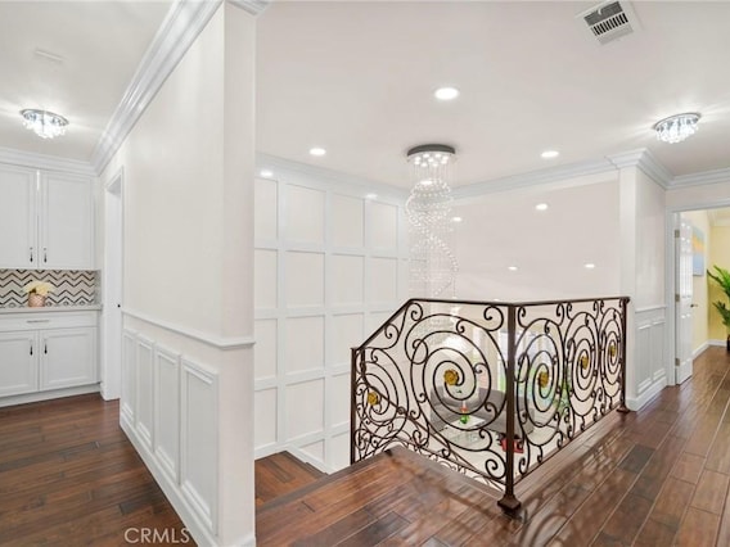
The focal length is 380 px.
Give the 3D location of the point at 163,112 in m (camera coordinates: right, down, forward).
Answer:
(-1.20, -0.97, 2.31)

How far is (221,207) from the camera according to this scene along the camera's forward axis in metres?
1.62

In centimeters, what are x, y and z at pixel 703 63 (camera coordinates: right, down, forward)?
(190, -118, 214)

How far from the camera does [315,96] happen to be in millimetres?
2586

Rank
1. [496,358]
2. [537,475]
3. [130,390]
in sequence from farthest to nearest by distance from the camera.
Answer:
1. [496,358]
2. [130,390]
3. [537,475]

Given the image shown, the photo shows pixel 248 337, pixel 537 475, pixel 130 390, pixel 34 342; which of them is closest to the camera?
pixel 248 337

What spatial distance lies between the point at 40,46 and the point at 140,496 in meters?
2.65

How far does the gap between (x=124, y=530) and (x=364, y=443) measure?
1.54 metres

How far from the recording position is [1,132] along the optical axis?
3.45 m

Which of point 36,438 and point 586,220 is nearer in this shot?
point 36,438

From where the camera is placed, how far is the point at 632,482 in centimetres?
226

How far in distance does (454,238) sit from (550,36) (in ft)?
12.4

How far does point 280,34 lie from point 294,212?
2.30 metres

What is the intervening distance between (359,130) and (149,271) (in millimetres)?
1907

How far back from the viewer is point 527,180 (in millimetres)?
4452

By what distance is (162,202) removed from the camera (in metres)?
2.35

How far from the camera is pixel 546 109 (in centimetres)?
274

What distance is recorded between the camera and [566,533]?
1798 millimetres

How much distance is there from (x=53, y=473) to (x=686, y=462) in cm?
420

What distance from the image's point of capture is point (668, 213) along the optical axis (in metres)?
4.45

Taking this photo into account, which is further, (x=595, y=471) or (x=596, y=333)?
(x=596, y=333)

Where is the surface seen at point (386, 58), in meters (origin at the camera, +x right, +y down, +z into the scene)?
(0.12, -1.18, 2.11)

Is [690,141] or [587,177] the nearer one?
[690,141]
